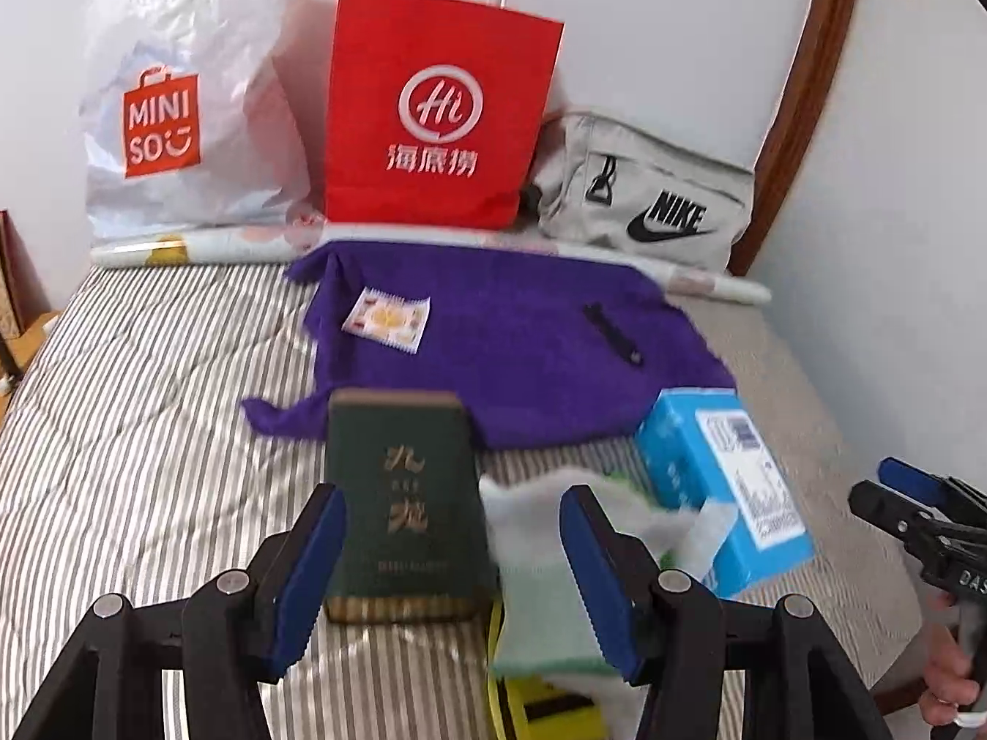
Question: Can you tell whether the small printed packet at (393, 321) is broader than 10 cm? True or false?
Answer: false

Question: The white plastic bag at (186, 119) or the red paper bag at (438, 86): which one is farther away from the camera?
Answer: red paper bag

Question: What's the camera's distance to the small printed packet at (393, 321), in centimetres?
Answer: 37.4

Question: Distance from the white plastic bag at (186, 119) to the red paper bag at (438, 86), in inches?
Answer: 9.5

